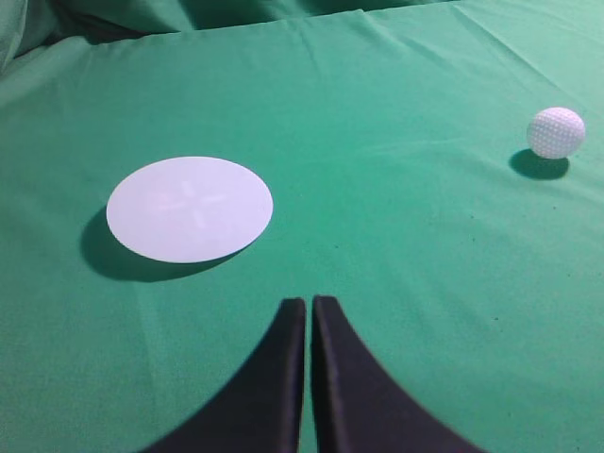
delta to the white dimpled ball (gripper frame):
right by 18.8 cm, up by 0.2 cm and forward by 25.0 cm
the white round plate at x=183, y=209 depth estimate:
34.5 cm
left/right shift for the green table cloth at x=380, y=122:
right by 7.0 cm
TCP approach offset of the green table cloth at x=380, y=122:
33.8 cm
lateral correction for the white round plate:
left
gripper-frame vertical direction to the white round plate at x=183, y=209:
down
